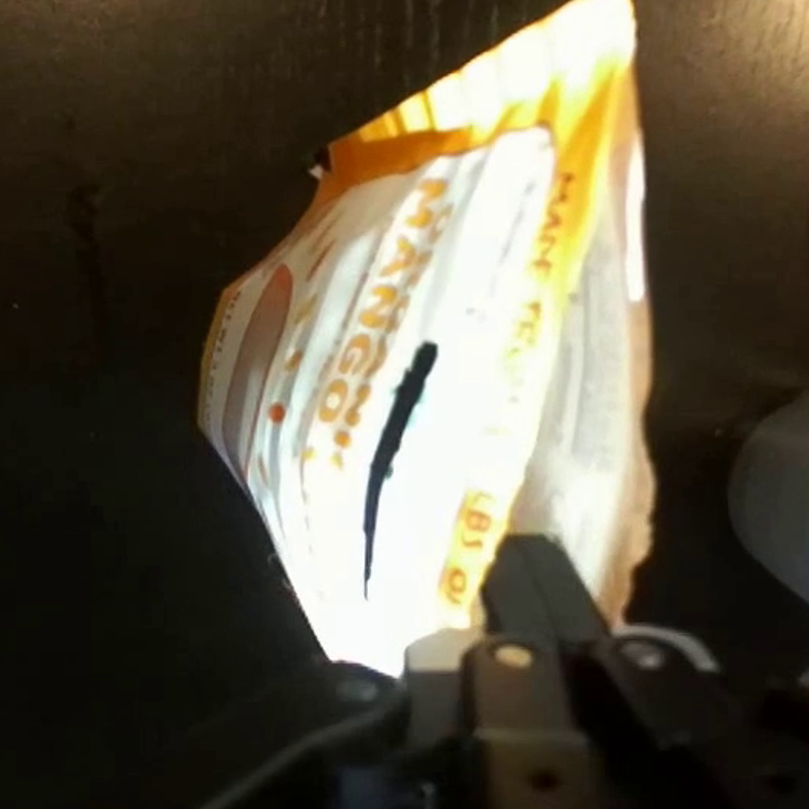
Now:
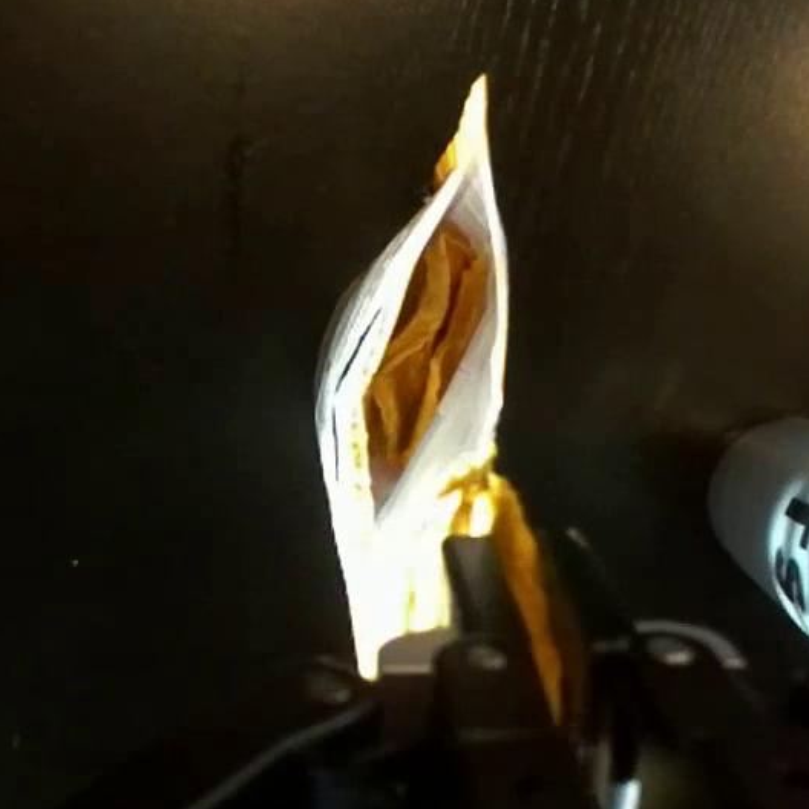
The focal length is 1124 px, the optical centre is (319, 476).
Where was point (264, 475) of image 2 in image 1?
[196, 587]
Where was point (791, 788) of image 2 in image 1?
on the gripper
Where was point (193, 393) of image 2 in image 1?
[89, 505]
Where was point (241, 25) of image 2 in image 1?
[55, 46]
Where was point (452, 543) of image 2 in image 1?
moved
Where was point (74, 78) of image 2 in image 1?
out of view
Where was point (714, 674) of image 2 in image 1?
on the gripper
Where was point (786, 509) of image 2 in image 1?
out of view
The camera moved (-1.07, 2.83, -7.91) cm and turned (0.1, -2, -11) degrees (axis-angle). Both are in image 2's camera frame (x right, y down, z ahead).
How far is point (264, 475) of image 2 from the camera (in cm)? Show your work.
In image 1: (196, 587)
Lens distortion: small
With the camera's turn undone = (196, 587) rotated by (-0.1, 2, 11) degrees = (216, 567)
Parallax in y = 567 - 475 = 92 px
Pixels from centre = 567 - 476 = 91 px
Depth = (focal length × move down - pixels from centre × move ahead) / parallax = (1124 × 2.83 - 91 × (-7.91)) / 92 = (3180.92 - (-719.81)) / 92 = 3900.73 / 92 = 42.4 cm
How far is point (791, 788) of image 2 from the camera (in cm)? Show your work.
In image 1: it moves with the camera, so can't triangulate
Estimated depth ≈ 9.6 cm
